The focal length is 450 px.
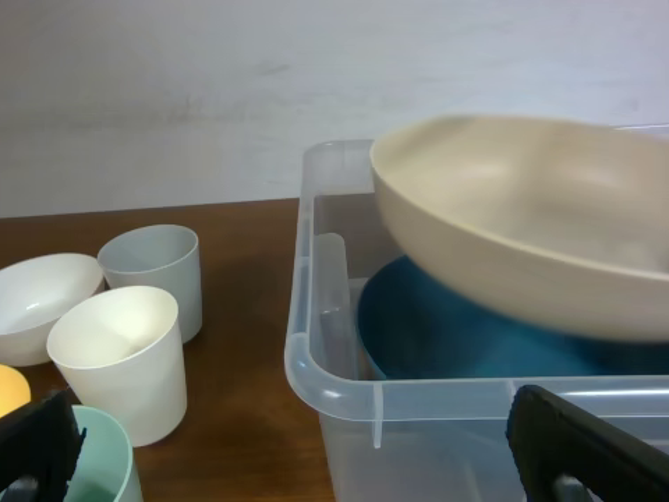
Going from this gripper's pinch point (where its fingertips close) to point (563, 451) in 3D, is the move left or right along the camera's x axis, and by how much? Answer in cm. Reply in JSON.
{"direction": "right", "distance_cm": 4.8}

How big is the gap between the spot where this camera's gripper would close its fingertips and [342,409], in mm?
22

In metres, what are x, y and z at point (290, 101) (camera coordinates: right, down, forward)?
(-0.057, -0.189, 0.569)

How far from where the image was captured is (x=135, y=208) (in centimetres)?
62.7

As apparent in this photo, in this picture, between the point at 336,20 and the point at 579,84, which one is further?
the point at 579,84

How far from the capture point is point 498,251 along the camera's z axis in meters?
0.177

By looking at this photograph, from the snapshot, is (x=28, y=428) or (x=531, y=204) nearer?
(x=28, y=428)

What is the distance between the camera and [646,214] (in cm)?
29.2

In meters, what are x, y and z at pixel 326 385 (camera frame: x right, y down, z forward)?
(-0.002, 0.034, 0.116)

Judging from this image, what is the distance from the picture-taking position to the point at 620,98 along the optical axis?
1.953 ft

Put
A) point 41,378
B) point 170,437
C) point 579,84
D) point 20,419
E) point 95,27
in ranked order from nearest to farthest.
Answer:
point 20,419 → point 170,437 → point 41,378 → point 95,27 → point 579,84

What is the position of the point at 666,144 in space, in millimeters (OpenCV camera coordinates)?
(201, -65, 289)

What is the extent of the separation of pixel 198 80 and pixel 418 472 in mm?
526

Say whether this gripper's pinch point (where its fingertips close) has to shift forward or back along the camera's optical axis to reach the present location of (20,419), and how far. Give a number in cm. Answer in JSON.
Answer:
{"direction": "back", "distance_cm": 2.1}

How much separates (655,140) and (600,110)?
357 millimetres

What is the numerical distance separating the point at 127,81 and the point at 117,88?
17 millimetres

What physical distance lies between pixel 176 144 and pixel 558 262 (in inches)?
20.92

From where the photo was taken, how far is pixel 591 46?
0.563 m

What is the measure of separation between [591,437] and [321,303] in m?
0.104

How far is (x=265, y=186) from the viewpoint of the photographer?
0.622 metres

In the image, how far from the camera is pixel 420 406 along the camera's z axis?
11.3 cm

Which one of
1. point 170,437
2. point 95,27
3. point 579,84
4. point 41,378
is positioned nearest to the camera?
point 170,437

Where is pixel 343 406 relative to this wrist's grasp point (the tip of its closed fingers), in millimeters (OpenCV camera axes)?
(11, 5, 19)

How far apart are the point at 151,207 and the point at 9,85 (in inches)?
9.00

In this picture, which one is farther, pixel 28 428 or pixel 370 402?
pixel 370 402

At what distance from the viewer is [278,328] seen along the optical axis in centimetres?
39.0

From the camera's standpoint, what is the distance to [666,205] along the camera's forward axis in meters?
0.285
